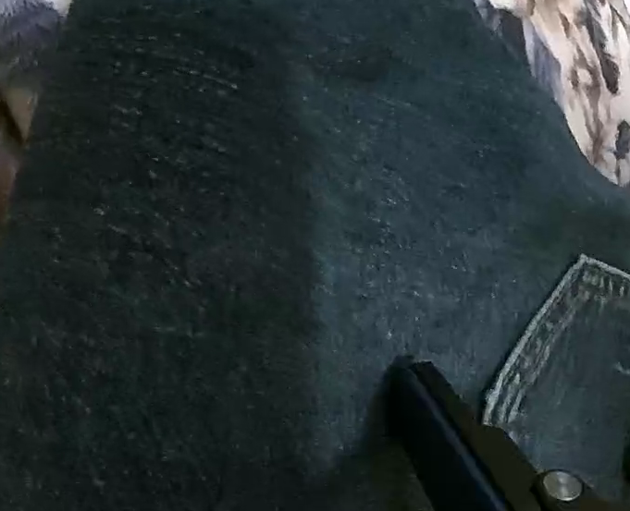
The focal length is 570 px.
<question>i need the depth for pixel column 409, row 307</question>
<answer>Along the camera's viewing axis, pixel column 409, row 307 is 5 inches out.</answer>
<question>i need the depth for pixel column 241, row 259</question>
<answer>Along the camera's viewing axis, pixel column 241, row 259 is 4 inches out.</answer>
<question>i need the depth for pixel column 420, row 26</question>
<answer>Along the camera's viewing axis, pixel column 420, row 26 is 6 inches out.</answer>
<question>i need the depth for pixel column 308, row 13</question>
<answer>Along the camera's viewing axis, pixel column 308, row 13 is 5 inches out.</answer>
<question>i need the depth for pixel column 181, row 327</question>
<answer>Along the camera's viewing axis, pixel column 181, row 327 is 4 inches out.</answer>
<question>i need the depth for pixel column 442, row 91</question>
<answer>Along the camera's viewing axis, pixel column 442, row 91 is 6 inches out.</answer>
